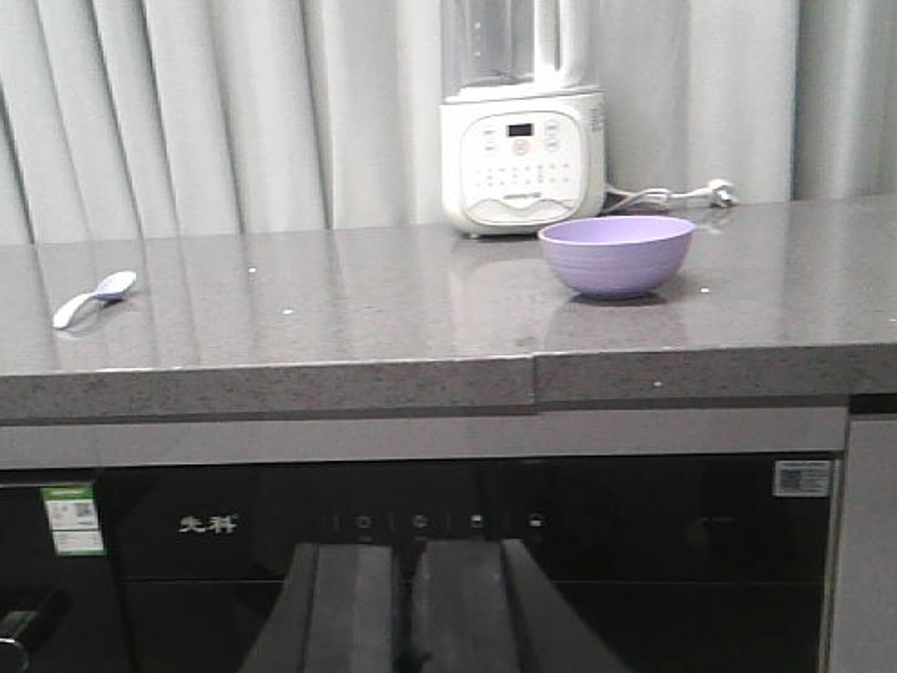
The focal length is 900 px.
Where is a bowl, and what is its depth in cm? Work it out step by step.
Pixel: (618, 254)
Opposite edges: (546, 257), (684, 257)
Span in pixels = 684 - 546 = 138 px
Actual span ≈ 11.5 cm
Distance from the camera = focal length · actual span / span in pixels = 900 · 11.5 / 138 = 75.0 cm
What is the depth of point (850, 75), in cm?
115.6
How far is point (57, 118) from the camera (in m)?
1.326
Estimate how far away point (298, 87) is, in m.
1.259
